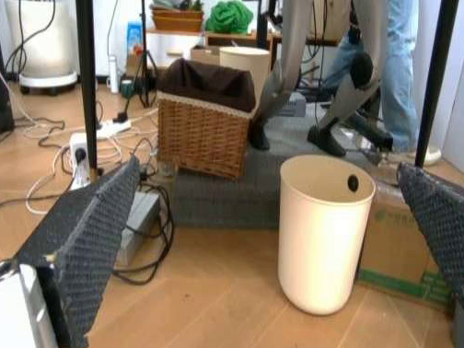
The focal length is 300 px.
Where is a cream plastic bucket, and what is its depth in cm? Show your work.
Position in the image: (321, 229)
Opposite edges: (280, 233), (363, 236)
Apparent size = √((363 − 280)² + (236 − 233)²) = 83 px
True size ≈ 19.2 cm
Depth = focal length × true size / apparent size = 300 × 19.2 / 83 = 69.4 cm
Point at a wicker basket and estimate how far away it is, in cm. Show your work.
Position in the image: (203, 133)
Opposite edges: (158, 127), (245, 145)
Apparent size = √((245 − 158)² + (145 − 127)²) = 89 px
True size ≈ 29.3 cm
Depth = focal length × true size / apparent size = 300 × 29.3 / 89 = 98.8 cm
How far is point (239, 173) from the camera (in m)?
1.036
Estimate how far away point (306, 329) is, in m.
0.720
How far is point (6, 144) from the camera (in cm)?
149.7
